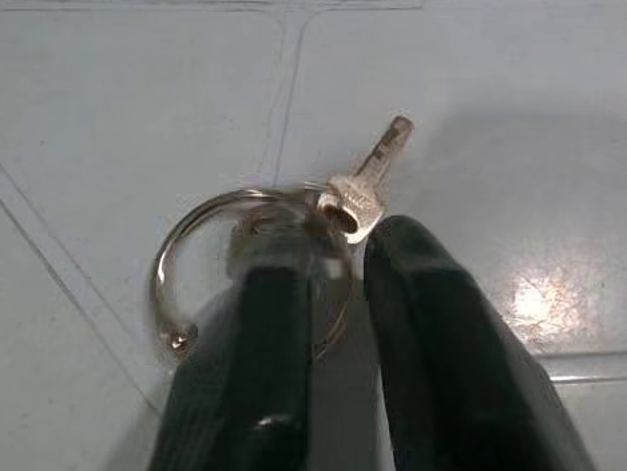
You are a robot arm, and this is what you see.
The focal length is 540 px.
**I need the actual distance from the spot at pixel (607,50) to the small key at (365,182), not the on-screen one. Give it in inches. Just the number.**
3.3

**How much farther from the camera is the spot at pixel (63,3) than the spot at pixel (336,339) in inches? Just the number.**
2.0

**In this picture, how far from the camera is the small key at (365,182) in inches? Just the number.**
4.9

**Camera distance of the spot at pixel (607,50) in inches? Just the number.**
5.9

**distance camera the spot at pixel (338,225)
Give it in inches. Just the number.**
4.8

